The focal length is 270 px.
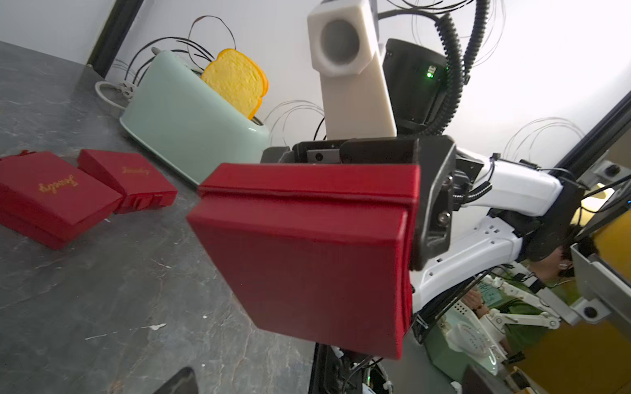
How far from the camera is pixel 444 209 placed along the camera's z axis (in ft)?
0.53

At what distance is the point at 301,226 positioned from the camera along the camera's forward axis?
0.303ft

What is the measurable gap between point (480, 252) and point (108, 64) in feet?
2.92

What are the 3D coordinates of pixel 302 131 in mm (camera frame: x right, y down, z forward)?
(-31, -149, 684)

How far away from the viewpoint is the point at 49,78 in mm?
513

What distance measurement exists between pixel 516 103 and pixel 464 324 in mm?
544

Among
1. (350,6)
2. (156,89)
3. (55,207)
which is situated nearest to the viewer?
(350,6)

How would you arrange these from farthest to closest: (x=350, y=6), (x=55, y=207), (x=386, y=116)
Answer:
(x=55, y=207), (x=386, y=116), (x=350, y=6)

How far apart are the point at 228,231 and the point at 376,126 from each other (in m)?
0.12

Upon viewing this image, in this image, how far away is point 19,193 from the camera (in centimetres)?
25.4

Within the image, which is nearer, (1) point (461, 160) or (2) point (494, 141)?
(1) point (461, 160)

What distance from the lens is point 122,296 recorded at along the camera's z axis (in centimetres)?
28.1

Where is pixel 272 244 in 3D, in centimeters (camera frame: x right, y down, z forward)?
(-1.5, 1.7, 9.9)

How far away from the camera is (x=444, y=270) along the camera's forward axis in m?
0.39

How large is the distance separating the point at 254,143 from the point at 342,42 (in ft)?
1.29

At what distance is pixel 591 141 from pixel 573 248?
26.9 cm

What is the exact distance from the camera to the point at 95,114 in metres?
0.52

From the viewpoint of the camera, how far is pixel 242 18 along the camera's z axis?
653 mm

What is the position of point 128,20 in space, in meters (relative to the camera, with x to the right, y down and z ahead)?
(-0.430, -0.381, 0.676)

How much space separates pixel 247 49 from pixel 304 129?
0.697ft

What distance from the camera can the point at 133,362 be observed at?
0.788 ft

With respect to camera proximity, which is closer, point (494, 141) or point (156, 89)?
point (156, 89)

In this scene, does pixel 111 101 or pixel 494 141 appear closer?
pixel 111 101
